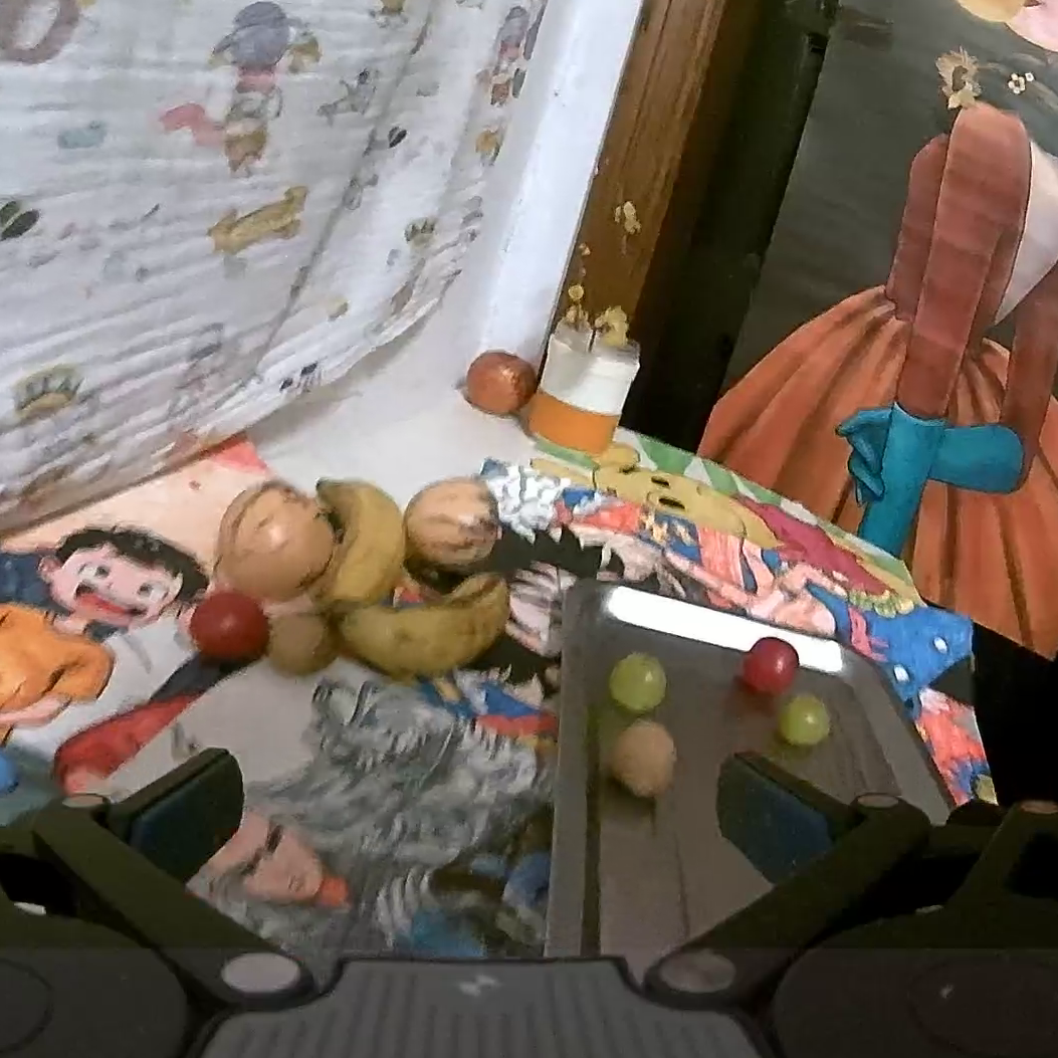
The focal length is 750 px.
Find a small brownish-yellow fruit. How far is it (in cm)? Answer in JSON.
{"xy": [452, 520], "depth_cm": 37.7}
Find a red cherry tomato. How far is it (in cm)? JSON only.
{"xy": [229, 625], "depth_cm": 28.2}
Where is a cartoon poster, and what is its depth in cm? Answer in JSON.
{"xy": [983, 303], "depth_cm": 70.0}
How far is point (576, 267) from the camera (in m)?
0.681
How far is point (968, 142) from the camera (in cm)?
63.2
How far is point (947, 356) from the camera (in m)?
0.743
